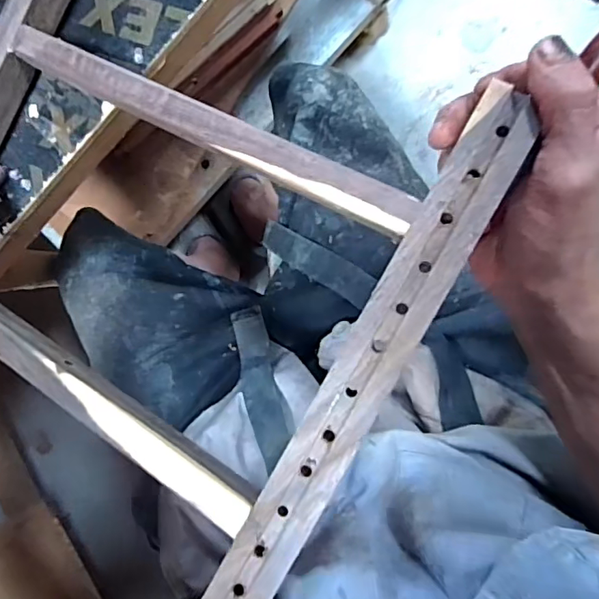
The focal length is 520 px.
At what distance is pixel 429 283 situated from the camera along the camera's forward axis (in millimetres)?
263

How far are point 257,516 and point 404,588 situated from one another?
0.326 feet

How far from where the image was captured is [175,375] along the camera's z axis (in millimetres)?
511

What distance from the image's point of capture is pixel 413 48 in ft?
3.328

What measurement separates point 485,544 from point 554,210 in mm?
165

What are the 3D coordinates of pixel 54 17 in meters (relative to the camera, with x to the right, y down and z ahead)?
(-0.171, -0.198, 0.329)

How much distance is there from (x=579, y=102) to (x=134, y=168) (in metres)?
0.707

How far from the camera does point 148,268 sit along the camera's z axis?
23.10 inches

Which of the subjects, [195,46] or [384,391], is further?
[195,46]

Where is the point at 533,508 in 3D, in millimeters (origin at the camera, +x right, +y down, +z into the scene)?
(144, 132, 370)

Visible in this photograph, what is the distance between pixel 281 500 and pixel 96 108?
284mm

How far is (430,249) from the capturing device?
267 mm

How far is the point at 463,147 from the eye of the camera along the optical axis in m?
0.261

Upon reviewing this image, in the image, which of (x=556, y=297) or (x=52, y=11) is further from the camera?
(x=52, y=11)

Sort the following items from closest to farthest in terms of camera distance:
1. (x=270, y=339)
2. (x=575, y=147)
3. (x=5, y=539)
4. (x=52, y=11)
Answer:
1. (x=575, y=147)
2. (x=52, y=11)
3. (x=270, y=339)
4. (x=5, y=539)

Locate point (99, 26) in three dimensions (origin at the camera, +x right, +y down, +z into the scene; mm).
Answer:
(-144, -196, 342)

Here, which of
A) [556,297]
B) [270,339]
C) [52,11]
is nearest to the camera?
[556,297]

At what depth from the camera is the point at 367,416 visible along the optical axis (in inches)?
10.52

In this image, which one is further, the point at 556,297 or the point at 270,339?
the point at 270,339

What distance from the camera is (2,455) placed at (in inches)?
33.92

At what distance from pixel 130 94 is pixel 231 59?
58.6 centimetres

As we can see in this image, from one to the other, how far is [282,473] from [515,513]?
0.581 feet

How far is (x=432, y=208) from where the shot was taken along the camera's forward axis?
26.3 centimetres
